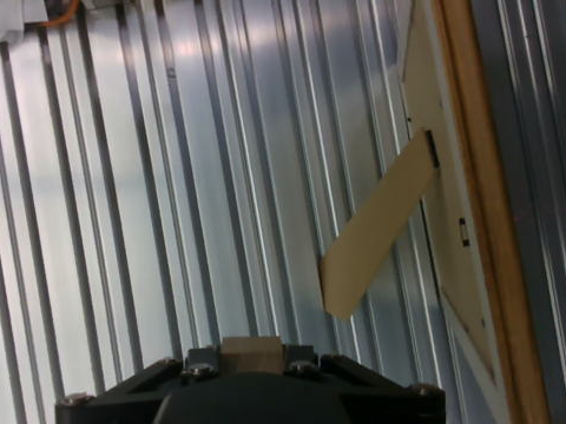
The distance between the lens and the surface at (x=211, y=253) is 54.1 centimeters.
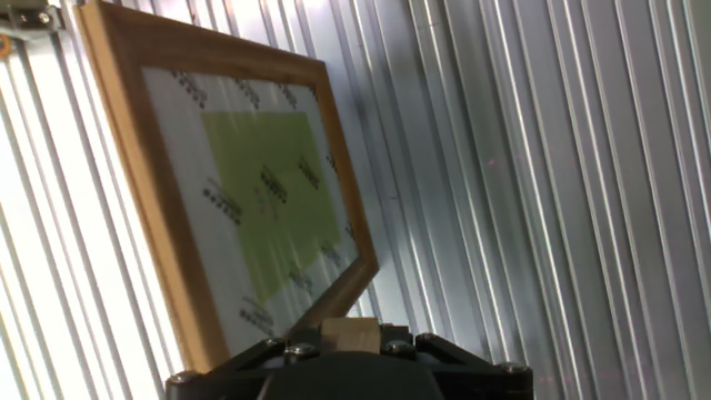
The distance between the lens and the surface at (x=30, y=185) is 58.6 centimeters.
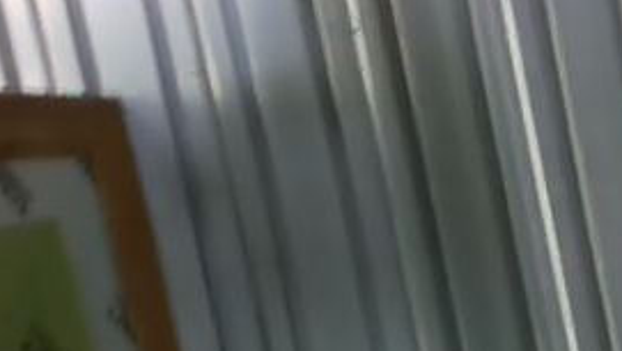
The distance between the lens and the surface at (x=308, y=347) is 55.5 centimeters.
